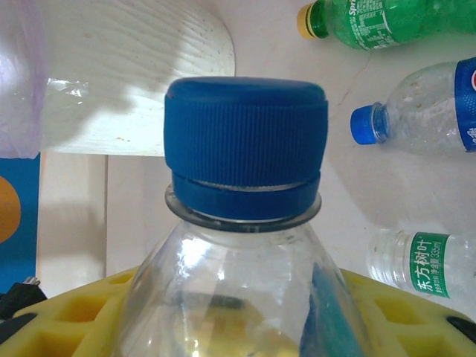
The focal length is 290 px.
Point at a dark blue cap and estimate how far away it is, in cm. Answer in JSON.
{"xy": [245, 141], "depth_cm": 5.8}
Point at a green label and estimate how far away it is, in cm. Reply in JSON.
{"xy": [420, 271], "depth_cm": 17.9}
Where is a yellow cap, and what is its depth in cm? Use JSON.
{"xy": [305, 21], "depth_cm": 26.4}
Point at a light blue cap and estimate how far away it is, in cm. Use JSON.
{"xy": [363, 125], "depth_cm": 21.8}
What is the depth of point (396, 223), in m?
0.234
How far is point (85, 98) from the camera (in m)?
0.270
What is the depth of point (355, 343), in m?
0.063
